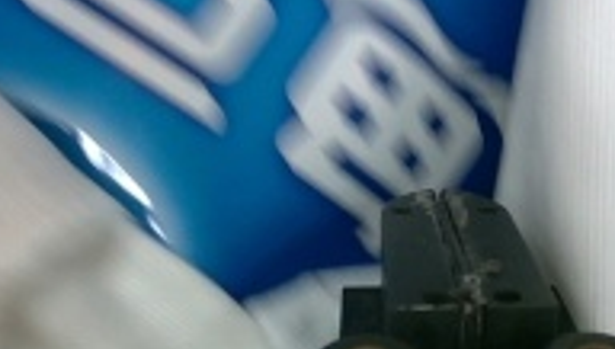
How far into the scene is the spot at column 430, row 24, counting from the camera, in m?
It's about 0.109 metres away.

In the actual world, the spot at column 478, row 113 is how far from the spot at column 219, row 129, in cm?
That's roughly 3.8 centimetres.

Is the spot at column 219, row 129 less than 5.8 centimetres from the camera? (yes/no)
no

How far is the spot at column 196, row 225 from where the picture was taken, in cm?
Its depth is about 10.7 centimetres.

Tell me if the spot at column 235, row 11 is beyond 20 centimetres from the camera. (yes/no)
no

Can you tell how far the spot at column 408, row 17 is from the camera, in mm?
That's 108 millimetres.

